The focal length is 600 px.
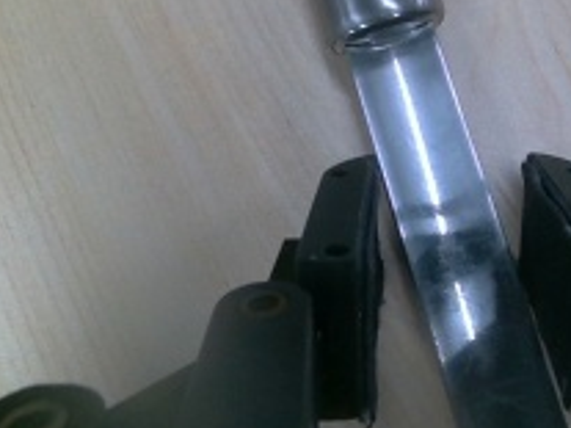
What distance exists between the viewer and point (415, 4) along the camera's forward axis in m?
0.10

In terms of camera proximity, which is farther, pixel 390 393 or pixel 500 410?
pixel 390 393

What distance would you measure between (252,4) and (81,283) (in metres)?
0.06

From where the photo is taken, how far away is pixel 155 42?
124 millimetres

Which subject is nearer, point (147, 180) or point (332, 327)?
point (332, 327)

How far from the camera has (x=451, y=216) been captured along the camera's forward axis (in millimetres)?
100

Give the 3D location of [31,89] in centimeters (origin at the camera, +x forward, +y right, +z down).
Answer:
(12.9, -4.9, -2.5)

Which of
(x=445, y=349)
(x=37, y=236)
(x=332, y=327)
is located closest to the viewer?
(x=332, y=327)

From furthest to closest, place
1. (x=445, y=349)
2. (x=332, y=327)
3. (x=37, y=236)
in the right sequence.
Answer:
(x=37, y=236), (x=445, y=349), (x=332, y=327)

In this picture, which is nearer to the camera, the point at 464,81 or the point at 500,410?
the point at 500,410

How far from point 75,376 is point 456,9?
98mm

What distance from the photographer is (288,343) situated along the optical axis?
0.07 metres

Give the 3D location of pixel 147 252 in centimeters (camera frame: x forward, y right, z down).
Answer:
(11.9, -2.5, 0.7)

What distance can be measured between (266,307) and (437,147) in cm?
5.1

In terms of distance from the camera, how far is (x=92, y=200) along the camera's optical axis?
12.3cm

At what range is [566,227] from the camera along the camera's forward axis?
0.07 metres

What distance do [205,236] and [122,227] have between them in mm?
16

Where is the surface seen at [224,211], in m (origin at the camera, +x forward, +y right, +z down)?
(0.117, -0.011, -0.001)

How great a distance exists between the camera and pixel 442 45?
111 mm

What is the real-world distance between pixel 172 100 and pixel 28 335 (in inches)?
1.99

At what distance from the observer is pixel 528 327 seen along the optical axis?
0.276 feet

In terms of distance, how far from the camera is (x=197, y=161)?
11.9cm

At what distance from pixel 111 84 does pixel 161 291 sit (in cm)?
4.2
